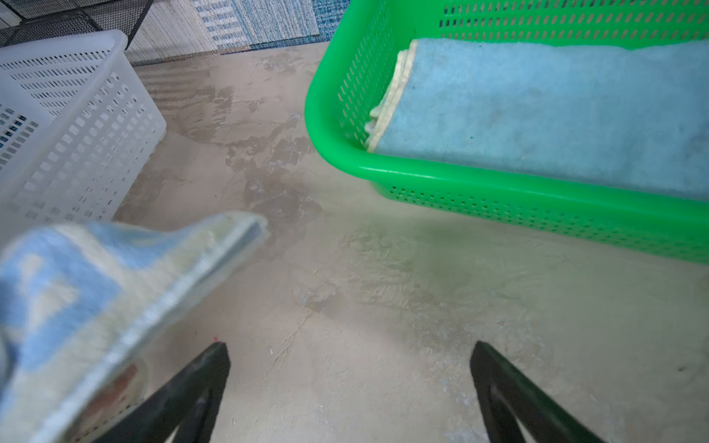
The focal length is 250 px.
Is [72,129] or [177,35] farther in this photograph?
[177,35]

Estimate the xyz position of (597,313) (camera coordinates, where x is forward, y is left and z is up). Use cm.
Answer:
(17.4, -17.3, -6.3)

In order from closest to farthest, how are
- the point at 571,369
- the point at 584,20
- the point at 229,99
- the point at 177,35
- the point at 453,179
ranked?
the point at 453,179, the point at 571,369, the point at 584,20, the point at 229,99, the point at 177,35

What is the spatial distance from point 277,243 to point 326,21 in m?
0.342

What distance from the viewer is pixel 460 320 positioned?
0.190 m

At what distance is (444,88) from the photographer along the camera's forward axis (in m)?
0.222

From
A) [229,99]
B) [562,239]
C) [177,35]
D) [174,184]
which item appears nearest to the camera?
[562,239]

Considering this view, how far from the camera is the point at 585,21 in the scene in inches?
9.56

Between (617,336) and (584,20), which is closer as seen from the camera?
(617,336)

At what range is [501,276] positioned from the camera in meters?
0.197

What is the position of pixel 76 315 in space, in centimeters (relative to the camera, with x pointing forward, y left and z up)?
(8.8, 9.7, -3.2)

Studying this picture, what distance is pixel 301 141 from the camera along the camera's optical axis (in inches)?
11.87

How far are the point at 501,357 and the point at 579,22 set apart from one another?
0.326 m

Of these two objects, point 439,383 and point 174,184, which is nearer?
point 439,383

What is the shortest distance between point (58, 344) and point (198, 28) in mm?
515

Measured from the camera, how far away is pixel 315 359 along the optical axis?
0.201m

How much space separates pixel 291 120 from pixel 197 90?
19.7 centimetres

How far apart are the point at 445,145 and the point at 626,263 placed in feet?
0.505

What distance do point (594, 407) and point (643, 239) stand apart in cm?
10.2

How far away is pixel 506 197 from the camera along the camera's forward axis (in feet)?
0.408

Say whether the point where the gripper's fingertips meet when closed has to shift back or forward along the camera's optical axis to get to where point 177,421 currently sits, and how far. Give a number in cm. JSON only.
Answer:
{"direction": "back", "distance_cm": 2.7}

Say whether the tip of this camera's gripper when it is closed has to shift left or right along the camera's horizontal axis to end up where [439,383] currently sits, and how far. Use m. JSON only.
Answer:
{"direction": "right", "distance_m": 0.064}

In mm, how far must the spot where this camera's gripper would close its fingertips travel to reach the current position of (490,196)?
100

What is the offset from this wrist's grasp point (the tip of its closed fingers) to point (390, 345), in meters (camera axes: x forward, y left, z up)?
(0.099, -0.032, -0.042)

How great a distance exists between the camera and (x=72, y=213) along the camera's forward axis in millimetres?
262

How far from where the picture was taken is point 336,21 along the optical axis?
0.386 meters

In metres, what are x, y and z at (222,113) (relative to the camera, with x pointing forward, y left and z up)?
(0.358, 0.184, 0.140)
